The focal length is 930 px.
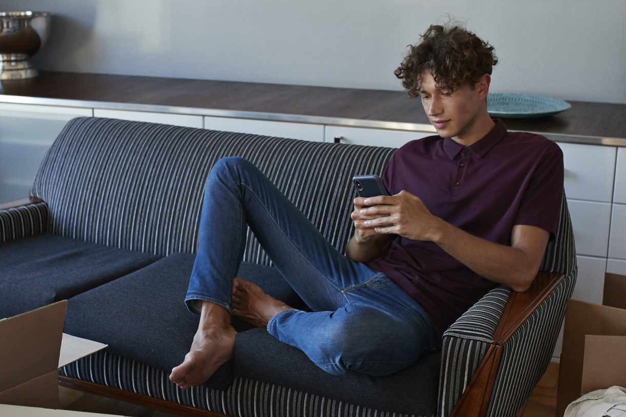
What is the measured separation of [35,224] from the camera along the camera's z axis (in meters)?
2.96

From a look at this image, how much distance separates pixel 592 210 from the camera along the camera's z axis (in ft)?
9.44

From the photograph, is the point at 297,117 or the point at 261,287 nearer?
the point at 261,287

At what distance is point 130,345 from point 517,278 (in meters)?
0.93

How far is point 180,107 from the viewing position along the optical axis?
3.29 metres

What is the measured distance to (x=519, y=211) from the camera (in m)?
2.15

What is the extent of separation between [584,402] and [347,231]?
798 mm

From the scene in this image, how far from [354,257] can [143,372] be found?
1.97 ft

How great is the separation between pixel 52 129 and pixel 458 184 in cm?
188

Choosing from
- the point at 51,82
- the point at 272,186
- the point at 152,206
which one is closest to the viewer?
the point at 272,186

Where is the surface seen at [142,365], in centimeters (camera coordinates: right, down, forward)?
(-42, 39, 228)

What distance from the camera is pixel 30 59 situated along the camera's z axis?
160 inches

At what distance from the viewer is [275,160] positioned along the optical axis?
2736 mm

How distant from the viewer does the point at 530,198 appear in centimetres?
215

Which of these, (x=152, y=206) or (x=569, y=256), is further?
(x=152, y=206)

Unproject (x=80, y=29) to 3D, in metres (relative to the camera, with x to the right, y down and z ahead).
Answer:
(-1.03, -0.79, 4.07)

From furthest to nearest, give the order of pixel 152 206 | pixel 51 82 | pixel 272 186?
pixel 51 82 > pixel 152 206 > pixel 272 186

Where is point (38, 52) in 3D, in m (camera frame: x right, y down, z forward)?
(-1.21, -0.69, 4.04)

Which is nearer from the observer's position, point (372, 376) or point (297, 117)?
point (372, 376)

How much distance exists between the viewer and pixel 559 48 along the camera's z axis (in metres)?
3.36

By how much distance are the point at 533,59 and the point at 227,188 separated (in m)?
1.59

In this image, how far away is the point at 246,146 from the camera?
2.82 m

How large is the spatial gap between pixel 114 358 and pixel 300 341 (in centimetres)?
54
